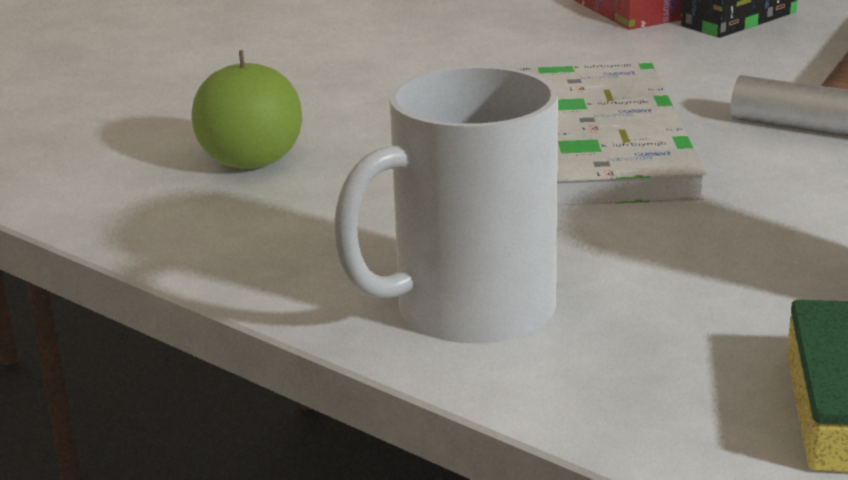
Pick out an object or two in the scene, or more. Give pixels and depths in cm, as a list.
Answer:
- mug (465, 204): 62.1 cm

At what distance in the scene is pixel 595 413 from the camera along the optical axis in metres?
0.60

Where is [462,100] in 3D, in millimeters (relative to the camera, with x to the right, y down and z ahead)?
(18, -65, 675)

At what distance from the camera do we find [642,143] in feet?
2.66

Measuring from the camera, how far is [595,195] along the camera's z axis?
0.78m

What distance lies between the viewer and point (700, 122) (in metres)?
0.88

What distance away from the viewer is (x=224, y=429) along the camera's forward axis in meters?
2.21

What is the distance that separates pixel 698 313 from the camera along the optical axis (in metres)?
0.67

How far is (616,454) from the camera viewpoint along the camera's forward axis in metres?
0.57

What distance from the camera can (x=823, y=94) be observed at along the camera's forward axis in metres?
0.84

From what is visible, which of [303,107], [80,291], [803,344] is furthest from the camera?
[303,107]

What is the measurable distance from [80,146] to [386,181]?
0.20 m

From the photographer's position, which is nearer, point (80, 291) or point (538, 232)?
point (538, 232)

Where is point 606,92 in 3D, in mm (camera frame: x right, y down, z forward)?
(112, -90, 884)

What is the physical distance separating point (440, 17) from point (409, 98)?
43.3cm

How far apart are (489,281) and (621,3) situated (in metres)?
0.46

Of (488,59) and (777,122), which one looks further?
(488,59)
